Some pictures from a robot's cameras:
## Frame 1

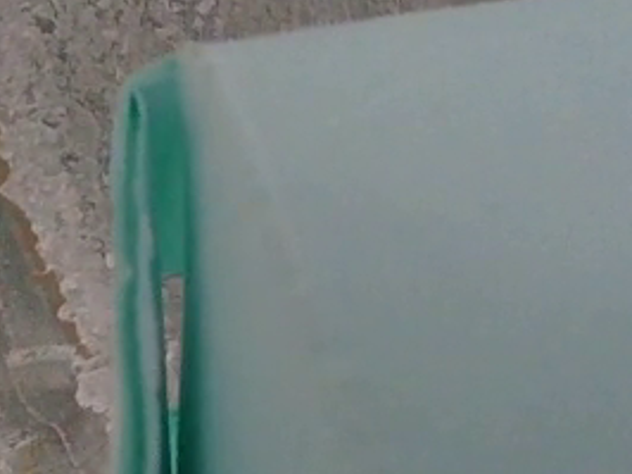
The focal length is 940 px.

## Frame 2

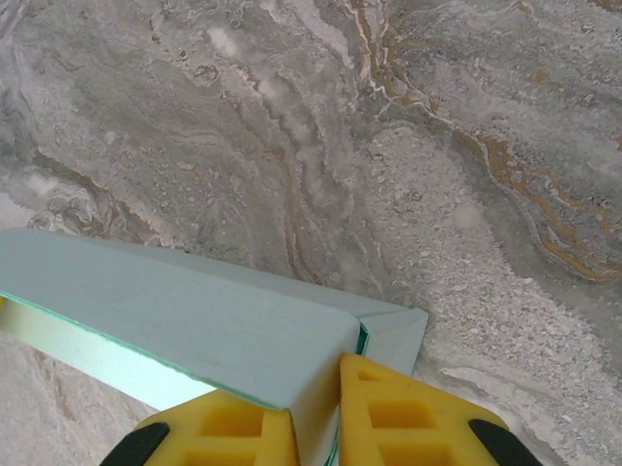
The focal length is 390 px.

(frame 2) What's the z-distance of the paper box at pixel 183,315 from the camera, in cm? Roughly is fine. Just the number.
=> 9
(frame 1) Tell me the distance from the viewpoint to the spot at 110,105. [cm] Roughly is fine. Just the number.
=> 16
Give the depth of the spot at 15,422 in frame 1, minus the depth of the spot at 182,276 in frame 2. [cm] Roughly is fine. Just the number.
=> 4
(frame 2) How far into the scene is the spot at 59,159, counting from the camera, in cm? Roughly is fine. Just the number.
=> 32
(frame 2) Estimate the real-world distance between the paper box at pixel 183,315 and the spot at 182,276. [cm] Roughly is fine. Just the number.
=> 2
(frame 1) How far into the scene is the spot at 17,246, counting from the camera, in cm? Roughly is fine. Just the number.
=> 15
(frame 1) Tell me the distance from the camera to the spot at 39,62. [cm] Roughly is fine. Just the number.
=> 15
